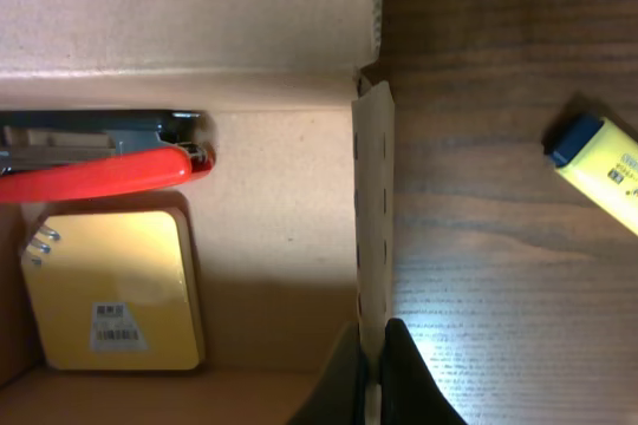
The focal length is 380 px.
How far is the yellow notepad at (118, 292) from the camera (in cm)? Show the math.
Physical size ≈ 8.0 cm
Edges: (30, 297), (194, 288)
Apparent size = √((194 − 30)² + (297 − 288)²) = 164 px
Depth = focal length × physical size ÷ apparent size = 380 × 8.0 ÷ 164 = 18.5 cm
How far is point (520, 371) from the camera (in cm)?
18.1
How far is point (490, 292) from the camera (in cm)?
17.4
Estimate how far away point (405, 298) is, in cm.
17.9
